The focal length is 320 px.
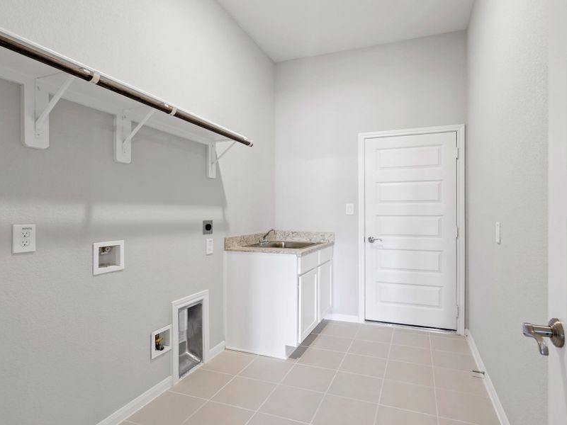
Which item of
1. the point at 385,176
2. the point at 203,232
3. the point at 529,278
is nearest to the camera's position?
the point at 529,278

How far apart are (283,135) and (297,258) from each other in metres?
1.70

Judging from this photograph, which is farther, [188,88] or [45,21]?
[188,88]

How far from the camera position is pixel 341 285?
3500 mm

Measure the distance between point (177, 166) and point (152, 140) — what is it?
0.84ft

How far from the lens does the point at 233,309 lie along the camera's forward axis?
2.79m

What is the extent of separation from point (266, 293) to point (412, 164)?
1.93 metres

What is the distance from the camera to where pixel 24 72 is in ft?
4.34

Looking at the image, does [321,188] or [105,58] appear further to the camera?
[321,188]

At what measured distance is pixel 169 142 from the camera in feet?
7.17

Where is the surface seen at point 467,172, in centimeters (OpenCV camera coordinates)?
(174, -38, 303)

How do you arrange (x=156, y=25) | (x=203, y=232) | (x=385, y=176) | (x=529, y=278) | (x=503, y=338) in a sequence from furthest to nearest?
(x=385, y=176)
(x=203, y=232)
(x=156, y=25)
(x=503, y=338)
(x=529, y=278)

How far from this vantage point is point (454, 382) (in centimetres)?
220

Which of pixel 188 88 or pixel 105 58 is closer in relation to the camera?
pixel 105 58

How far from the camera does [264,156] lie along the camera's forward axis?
3.53 metres

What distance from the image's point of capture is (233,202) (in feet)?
9.60

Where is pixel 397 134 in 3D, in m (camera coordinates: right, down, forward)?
(1.17, -0.79, 3.29)

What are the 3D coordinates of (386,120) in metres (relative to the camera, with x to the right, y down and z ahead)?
(1.07, -0.95, 3.35)

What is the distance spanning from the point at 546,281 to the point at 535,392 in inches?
18.7

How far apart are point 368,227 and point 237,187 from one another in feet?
4.69

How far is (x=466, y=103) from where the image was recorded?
10.1 ft

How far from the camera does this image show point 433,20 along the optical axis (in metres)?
2.93

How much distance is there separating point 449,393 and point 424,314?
120cm
